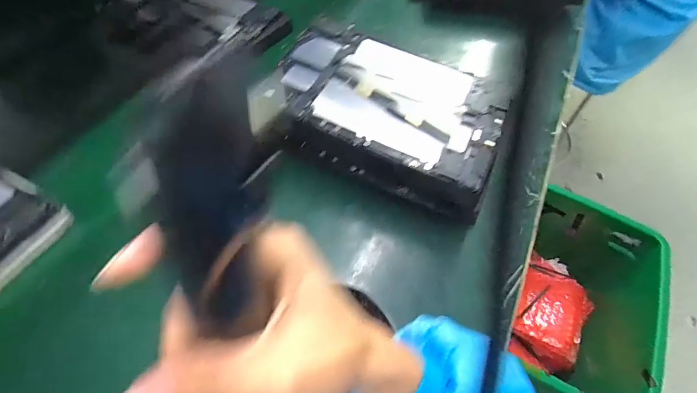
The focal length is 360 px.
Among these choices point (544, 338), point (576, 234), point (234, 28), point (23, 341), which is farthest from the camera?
point (576, 234)

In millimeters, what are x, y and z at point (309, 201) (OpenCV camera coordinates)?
(-42, 6, 395)

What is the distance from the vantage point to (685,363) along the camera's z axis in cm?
86.6

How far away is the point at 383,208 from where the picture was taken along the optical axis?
15.31 inches

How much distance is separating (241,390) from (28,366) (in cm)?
30.2

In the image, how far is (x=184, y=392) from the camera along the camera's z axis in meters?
0.13

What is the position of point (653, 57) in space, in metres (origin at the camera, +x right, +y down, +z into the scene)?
(0.737, -0.337, 0.875)

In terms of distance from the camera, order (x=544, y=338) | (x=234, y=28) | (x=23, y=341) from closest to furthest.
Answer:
(x=23, y=341) < (x=234, y=28) < (x=544, y=338)

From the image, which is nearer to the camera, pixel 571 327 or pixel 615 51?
pixel 571 327

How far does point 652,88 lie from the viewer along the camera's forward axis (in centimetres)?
107.6

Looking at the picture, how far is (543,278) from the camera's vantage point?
0.64m

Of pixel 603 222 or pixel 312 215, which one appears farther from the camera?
pixel 603 222

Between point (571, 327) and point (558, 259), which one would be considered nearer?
point (571, 327)

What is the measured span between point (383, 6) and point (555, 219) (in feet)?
1.62

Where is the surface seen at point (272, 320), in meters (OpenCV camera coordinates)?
(-0.031, 0.051, 0.149)

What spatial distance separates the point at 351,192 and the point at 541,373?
1.036 ft

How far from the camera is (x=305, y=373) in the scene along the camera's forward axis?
0.474ft

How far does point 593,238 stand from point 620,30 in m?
0.56

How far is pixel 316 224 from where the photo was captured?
39.1 centimetres

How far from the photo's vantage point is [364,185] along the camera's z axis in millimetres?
392

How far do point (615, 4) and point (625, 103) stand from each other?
48.2 cm

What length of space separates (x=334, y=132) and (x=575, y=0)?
1.706 feet

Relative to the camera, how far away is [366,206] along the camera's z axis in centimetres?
39.1
